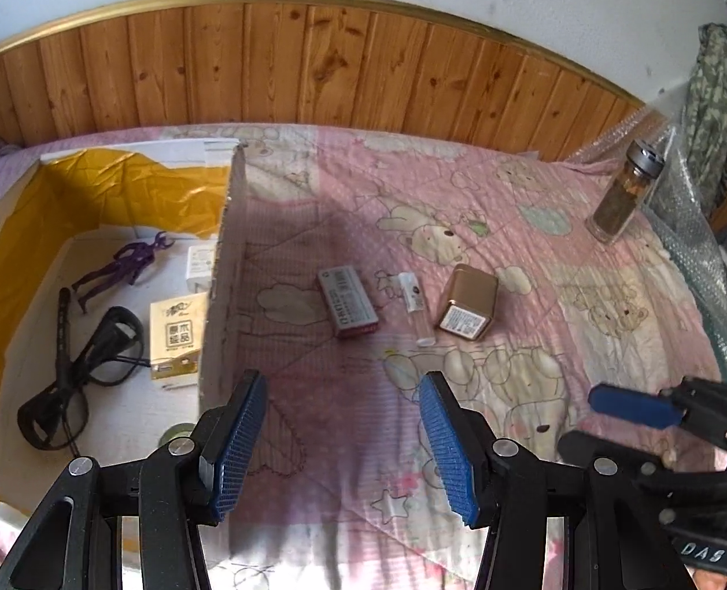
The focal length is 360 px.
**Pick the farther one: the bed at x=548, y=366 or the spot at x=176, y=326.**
The bed at x=548, y=366

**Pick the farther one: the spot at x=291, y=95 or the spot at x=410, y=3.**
The spot at x=291, y=95

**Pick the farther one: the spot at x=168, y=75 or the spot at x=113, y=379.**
The spot at x=168, y=75

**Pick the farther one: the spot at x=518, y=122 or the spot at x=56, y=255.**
The spot at x=518, y=122

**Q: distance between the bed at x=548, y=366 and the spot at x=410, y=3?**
52.1 cm

